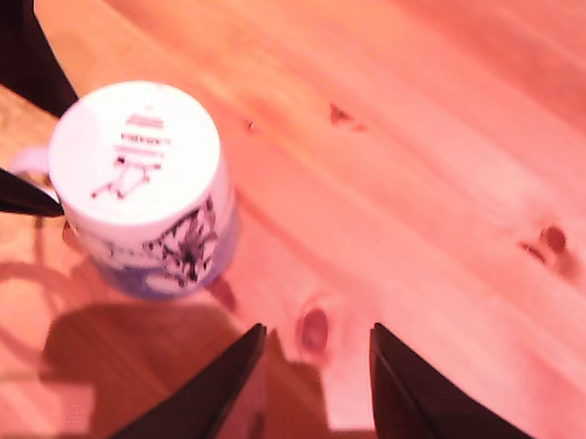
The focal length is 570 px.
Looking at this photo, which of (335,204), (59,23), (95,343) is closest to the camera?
(95,343)

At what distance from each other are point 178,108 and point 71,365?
0.444ft

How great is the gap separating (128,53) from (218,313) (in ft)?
0.592

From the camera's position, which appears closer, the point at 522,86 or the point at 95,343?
the point at 95,343

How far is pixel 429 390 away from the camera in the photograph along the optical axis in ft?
0.318

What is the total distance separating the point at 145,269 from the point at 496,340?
7.20 inches

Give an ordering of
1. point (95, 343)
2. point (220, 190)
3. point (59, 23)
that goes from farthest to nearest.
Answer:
point (59, 23) > point (95, 343) > point (220, 190)

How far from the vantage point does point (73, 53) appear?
0.361 meters

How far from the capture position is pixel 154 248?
0.812 ft

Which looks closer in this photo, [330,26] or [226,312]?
[226,312]

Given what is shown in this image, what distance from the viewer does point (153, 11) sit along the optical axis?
379mm

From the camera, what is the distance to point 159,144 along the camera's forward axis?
248 mm

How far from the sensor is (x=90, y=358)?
282 mm

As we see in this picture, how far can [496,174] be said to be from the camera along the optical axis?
0.341 meters

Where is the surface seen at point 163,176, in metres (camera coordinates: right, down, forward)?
(-0.055, -0.018, 0.242)

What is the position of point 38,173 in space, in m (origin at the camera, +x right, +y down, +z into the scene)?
(-0.141, -0.026, 0.322)

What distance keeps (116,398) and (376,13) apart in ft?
0.959

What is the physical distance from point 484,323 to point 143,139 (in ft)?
0.646

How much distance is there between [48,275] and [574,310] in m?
0.280

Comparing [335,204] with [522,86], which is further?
[522,86]

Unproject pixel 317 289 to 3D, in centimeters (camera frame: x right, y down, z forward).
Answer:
(1.3, 3.8, 30.5)

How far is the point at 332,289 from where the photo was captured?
1.001ft

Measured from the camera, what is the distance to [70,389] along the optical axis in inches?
10.85
